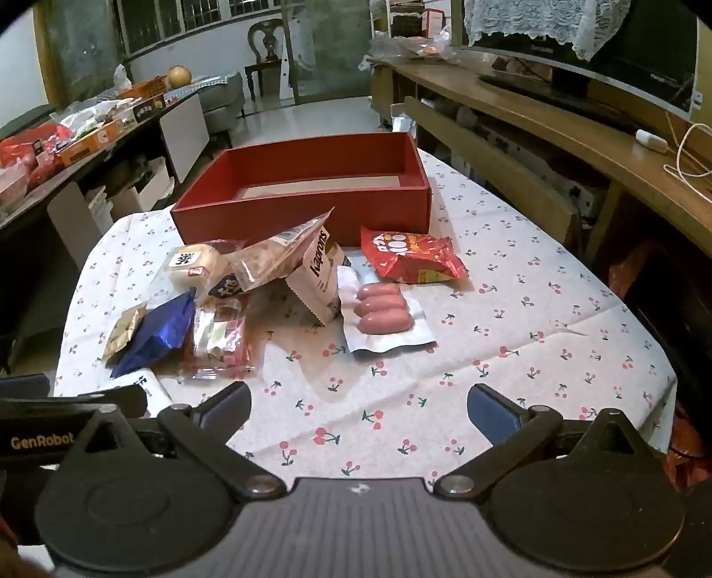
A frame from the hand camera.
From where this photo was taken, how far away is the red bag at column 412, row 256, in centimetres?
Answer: 30 centimetres
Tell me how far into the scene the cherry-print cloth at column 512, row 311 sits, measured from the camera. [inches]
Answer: 11 inches
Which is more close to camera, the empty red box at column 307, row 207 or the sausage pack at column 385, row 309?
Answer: the sausage pack
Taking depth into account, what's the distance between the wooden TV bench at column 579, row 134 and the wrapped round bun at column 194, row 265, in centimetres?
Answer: 48 centimetres
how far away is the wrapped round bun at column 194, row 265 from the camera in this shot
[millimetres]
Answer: 296 millimetres
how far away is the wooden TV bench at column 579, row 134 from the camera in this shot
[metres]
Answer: 0.30 metres
